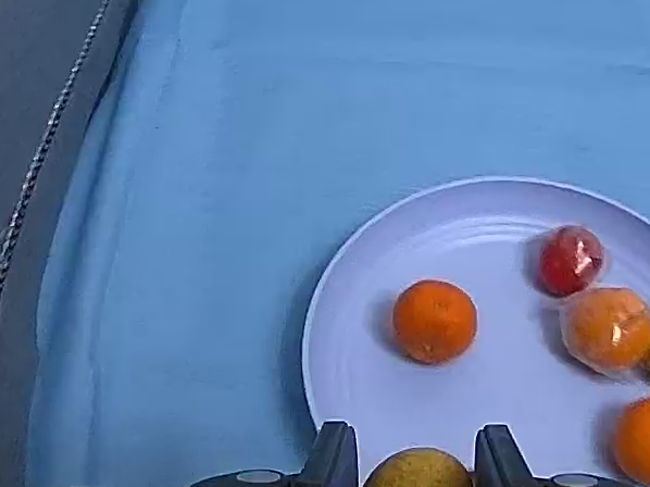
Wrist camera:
How much jaw opening does the orange near [434, 323] require?
Answer: 3.5cm
Need the closer of the round pale-lavender plastic plate and the orange near [434, 323] to the camera.
Answer: the orange
What is the true 3D distance from the red fruit near [573, 253] to the orange near [434, 323]?
Answer: 8.0cm
